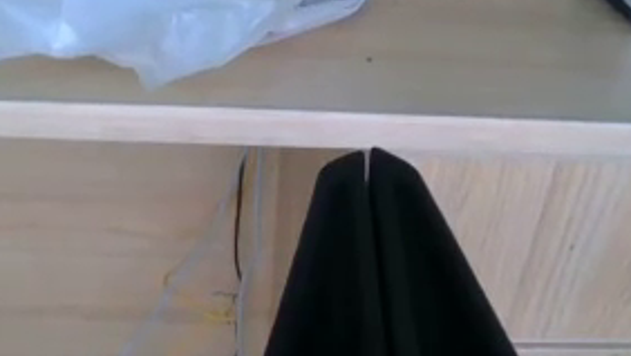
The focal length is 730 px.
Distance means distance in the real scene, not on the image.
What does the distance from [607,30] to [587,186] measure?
0.427 feet

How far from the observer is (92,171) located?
82.1 cm

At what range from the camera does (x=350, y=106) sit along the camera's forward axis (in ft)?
1.045

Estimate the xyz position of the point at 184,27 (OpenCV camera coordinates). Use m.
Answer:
(-0.048, -0.053, 0.259)

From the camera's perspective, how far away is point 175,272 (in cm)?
92.1

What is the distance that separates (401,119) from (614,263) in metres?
0.138

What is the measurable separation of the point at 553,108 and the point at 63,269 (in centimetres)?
73.3

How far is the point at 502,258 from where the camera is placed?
0.352 metres

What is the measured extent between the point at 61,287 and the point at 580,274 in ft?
2.406

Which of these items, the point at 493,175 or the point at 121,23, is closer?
the point at 121,23

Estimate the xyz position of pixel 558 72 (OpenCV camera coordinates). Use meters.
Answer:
(0.119, -0.052, 0.363)

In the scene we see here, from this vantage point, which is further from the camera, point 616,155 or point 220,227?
point 220,227

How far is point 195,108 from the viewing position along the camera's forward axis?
0.986ft

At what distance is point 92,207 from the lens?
2.793ft

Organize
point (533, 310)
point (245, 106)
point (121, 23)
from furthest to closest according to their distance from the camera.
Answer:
point (533, 310)
point (245, 106)
point (121, 23)

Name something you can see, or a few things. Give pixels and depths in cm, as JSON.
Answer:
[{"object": "bag", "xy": [159, 19], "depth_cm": 25.5}]

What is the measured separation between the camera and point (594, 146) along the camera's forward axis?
32.3cm

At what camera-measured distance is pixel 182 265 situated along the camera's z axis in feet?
2.998
